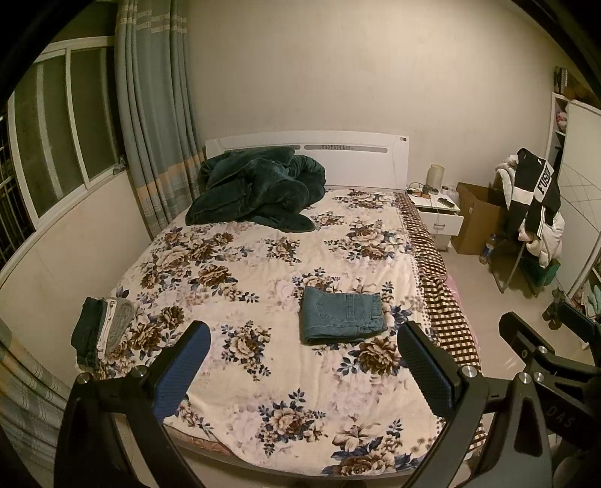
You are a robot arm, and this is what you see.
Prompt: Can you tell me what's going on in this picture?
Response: Black robotic grippers reach over a flower-patterned bed in a bedroom, where folded clothing and a crumpled dark green blanket are lying.

Prompt: What distance is there between the nightstand located at <438, 212> and the dark green blanket located at <255, 189>?
Response: 1.43 metres.

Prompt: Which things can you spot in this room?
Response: There is a bed with bedding and folded clothes, a nightstand, a cardboard box, a chair piled with clothes, a window, curtains and two black gripper arms.

Prompt: Nearer to camera: the dark green blanket located at <255, 189>, or the white headboard located at <338, 150>?
Response: The dark green blanket.

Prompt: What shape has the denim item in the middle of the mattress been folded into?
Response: Roughly a rectangle

